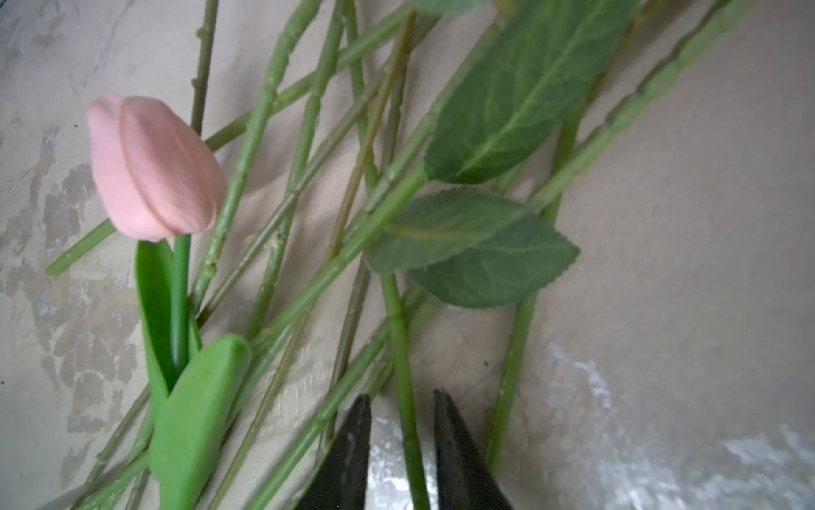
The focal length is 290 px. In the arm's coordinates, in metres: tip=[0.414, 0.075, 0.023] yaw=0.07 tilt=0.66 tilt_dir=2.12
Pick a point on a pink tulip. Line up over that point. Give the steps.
Pink tulip: at (157, 171)
Where the gripper would land: (399, 415)
Offset right in the image ≈ -0.062 m
Offset up in the image ≈ 0.072 m
Image right, in the arm's axes = (cos(yaw), sin(yaw)) = (cos(0.07), sin(0.07)) = (0.998, 0.070)
Image up, in the arm's axes = (-sin(yaw), cos(yaw)) = (-0.070, 0.998)
Move = offset right × image right + offset up × image up = -0.062 × (0.998, 0.070) + 0.072 × (-0.070, 0.998) = (-0.067, 0.068) m
Target = tip + move = (0.414, 0.075) + (-0.067, 0.068) = (0.347, 0.143) m
Distance to move = √((-0.067)² + 0.068²) = 0.095 m
Lined up already (within 0.02 m)? 0.095 ≥ 0.02, so no
